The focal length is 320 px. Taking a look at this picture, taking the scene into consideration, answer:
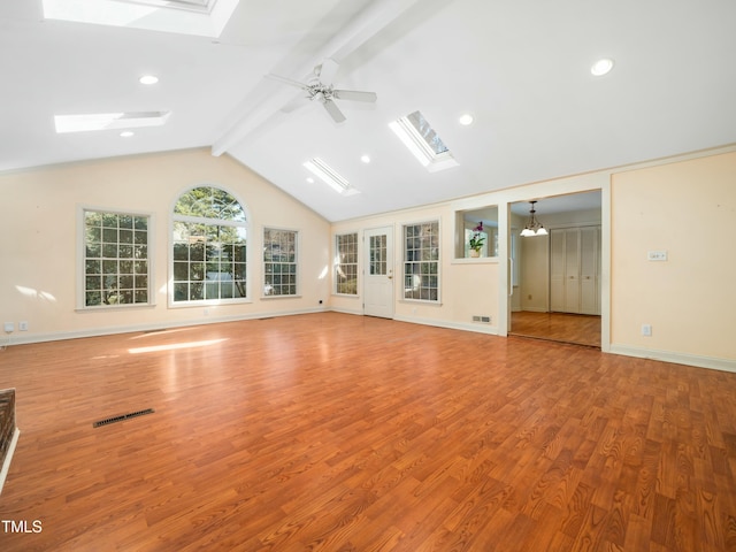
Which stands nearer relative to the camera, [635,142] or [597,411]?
[597,411]

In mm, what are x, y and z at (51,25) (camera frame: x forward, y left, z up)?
(2113, 2122, 1676)

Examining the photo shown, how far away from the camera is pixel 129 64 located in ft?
9.17

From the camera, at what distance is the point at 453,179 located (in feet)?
17.6

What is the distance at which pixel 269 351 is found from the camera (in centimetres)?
428

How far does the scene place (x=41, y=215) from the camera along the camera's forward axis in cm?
477

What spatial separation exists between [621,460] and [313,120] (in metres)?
5.14

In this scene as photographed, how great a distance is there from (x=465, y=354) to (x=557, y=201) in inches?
187

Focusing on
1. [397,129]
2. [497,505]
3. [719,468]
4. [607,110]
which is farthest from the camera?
[397,129]

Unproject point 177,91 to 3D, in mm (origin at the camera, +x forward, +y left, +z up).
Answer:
(3518, 2122, 2058)

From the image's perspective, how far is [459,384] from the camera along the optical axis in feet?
9.90

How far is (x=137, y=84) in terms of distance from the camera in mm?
3152

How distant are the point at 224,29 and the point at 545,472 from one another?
12.8ft

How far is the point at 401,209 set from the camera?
6.82 m

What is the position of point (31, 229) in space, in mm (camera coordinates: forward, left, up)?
(4691, 5003, 693)

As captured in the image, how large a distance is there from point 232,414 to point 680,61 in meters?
4.88

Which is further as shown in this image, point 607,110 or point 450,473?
point 607,110

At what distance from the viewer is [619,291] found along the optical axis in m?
4.14

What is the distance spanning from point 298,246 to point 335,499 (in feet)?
22.5

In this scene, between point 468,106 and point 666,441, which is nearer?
point 666,441

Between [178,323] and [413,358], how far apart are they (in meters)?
4.63

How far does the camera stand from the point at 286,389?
2.91 metres

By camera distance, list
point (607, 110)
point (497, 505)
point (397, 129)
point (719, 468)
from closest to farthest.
point (497, 505), point (719, 468), point (607, 110), point (397, 129)
